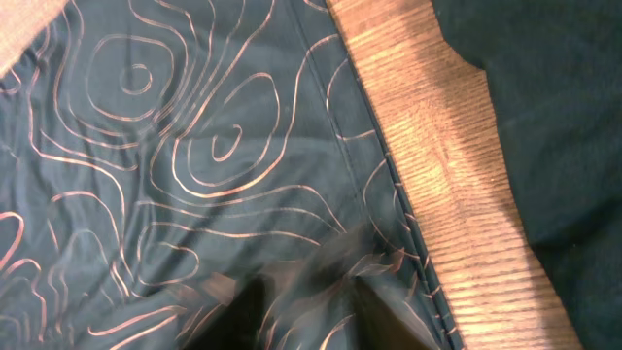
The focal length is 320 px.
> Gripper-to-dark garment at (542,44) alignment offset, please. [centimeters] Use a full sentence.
Aligning the claw with the dark garment at (542,44) in the tool frame takes 8.5 centimetres to the right and 6.7 centimetres up.
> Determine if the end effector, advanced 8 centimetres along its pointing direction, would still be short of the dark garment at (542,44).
no
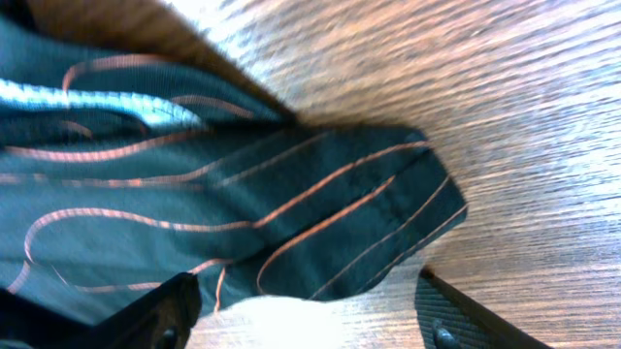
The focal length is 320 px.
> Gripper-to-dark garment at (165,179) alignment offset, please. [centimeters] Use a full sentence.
Aligning the claw with the dark garment at (165,179) in the tool frame takes 3.9 centimetres to the left and 3.4 centimetres up.
